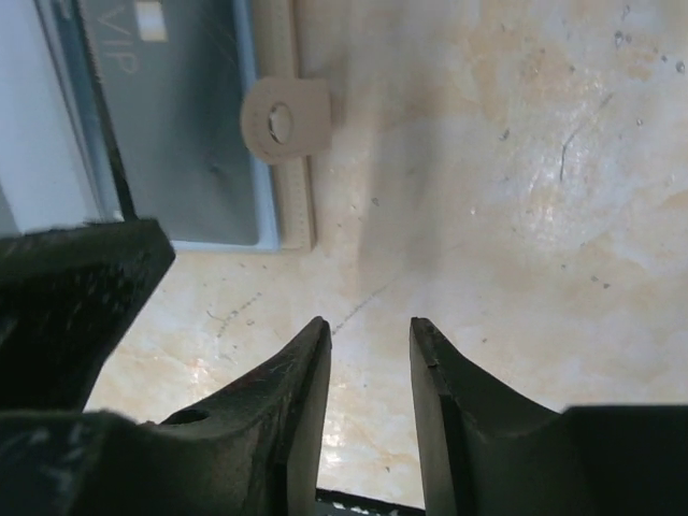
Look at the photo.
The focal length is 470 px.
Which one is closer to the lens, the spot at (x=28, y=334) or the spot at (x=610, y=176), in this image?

The spot at (x=28, y=334)

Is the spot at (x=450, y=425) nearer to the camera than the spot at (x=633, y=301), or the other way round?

The spot at (x=450, y=425)

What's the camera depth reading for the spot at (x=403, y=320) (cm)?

Approximately 18.9 cm

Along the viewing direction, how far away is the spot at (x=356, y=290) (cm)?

Approximately 18.8 cm

